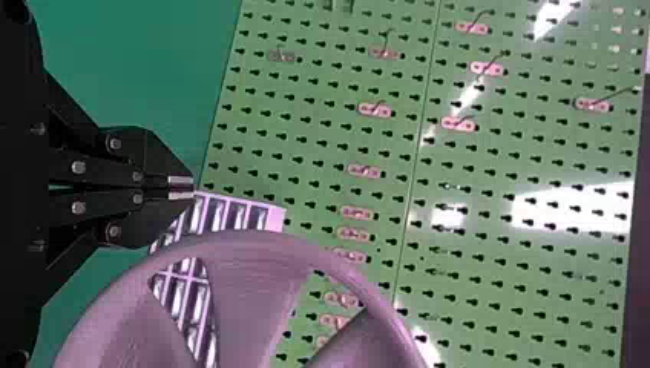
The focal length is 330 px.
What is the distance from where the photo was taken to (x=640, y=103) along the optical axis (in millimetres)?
764

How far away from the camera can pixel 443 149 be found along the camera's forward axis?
30.45 inches

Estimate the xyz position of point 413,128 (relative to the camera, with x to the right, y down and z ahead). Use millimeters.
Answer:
(211, -138, 783)

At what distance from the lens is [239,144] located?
799 mm

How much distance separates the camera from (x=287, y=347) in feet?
2.427

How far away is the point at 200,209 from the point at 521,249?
0.698 metres

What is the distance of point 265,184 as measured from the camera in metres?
0.785

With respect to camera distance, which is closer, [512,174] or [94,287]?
[94,287]

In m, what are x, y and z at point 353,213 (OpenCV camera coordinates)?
(0.068, 0.064, 0.766)

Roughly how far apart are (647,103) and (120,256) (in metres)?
1.210

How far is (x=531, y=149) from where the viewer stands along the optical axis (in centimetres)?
76.3

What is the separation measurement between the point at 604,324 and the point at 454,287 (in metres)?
0.327

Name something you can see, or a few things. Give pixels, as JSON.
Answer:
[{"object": "wheel", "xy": [253, 269]}]

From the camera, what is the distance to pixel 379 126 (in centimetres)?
78.8

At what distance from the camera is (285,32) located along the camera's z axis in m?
0.830

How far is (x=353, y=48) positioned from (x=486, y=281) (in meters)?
0.631

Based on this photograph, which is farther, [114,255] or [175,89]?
[175,89]
